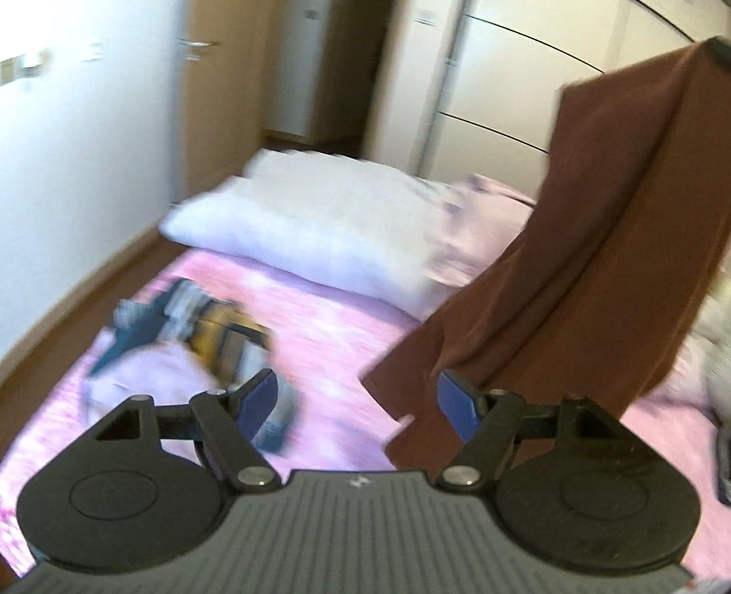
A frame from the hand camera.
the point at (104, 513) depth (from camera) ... 0.039 metres
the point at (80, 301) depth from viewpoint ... 1.295 metres
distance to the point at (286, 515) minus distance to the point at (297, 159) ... -0.982 metres
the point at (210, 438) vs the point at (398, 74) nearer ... The point at (210, 438)
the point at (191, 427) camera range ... 0.084 metres
